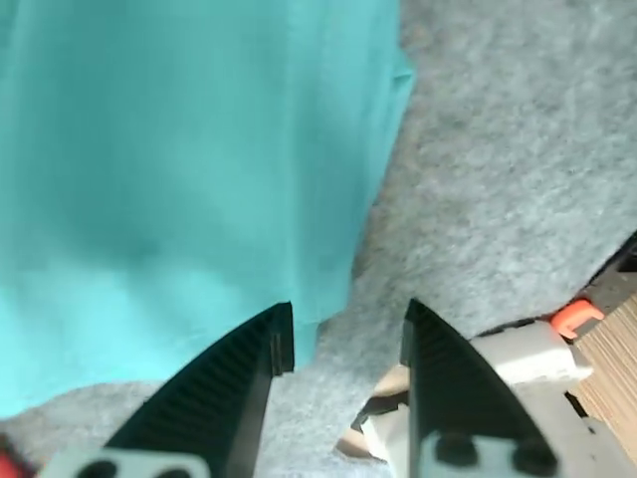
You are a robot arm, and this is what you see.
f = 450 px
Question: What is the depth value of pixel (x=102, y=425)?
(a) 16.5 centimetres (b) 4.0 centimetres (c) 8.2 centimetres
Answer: (a)

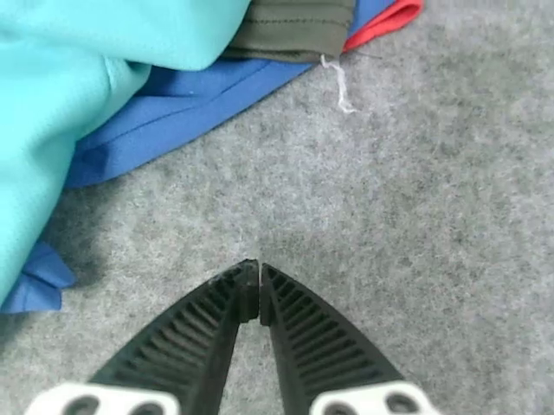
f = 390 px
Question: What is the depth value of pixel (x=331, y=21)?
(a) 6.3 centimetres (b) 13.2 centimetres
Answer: (b)

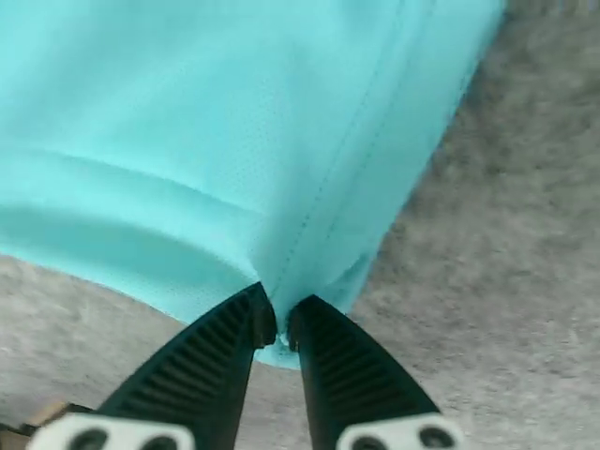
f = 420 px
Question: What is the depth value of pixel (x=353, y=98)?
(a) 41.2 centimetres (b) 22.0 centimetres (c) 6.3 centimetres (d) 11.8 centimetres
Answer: (d)

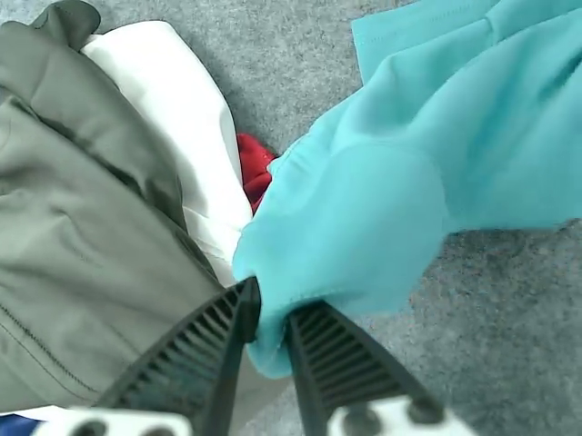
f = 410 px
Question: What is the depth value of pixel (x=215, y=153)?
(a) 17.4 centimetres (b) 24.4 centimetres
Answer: (b)

